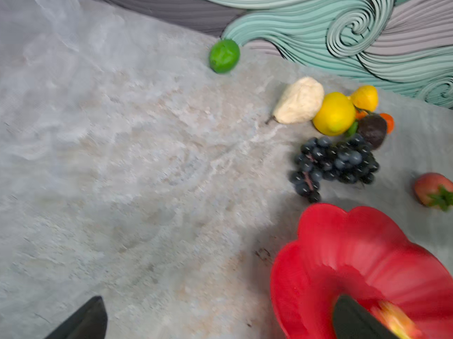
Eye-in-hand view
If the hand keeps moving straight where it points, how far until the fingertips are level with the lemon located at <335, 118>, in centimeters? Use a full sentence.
The lemon located at <335, 118> lies ahead of the gripper tips, along the gripper axis, by 34.7 centimeters.
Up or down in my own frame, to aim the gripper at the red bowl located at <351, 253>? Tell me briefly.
Move down.
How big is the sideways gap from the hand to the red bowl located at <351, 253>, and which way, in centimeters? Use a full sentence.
The left/right gap between the gripper fingers and the red bowl measures 17.4 centimeters right.
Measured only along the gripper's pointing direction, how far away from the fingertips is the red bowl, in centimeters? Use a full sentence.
The remaining forward travel before the fingers are even with the red bowl is 16.7 centimeters.
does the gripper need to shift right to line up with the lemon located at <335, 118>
yes
